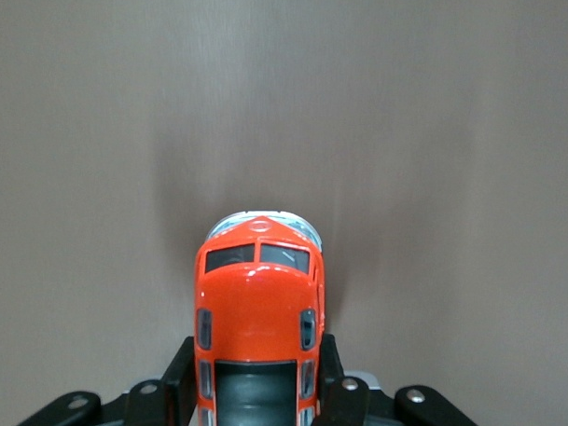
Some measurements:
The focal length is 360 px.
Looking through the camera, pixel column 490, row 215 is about 16.5 centimeters away.
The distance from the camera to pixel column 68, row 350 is 17.0 centimeters.
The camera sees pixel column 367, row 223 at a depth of 16.5 centimeters.
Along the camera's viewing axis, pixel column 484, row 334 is 17.3 centimeters out.
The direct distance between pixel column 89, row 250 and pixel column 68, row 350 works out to 5.1 centimeters.
